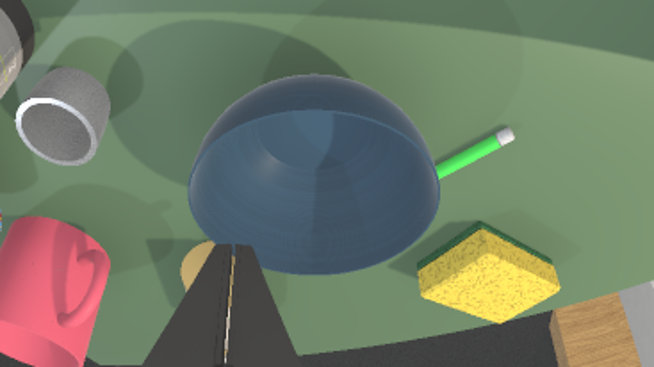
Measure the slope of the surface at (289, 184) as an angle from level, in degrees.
45°
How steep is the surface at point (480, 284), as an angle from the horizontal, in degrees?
0°
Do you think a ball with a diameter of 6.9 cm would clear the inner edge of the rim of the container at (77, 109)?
Nope
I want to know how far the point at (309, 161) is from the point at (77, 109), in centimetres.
12.4 cm
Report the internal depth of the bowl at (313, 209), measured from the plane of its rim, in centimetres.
5.2 cm
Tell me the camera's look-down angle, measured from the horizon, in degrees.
42°
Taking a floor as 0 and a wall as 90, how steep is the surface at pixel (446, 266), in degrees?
90°
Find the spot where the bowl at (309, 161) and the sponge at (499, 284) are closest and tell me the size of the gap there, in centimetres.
8.7 cm
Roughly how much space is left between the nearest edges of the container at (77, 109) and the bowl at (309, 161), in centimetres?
5.6 cm
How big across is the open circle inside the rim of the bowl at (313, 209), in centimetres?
10.8 cm
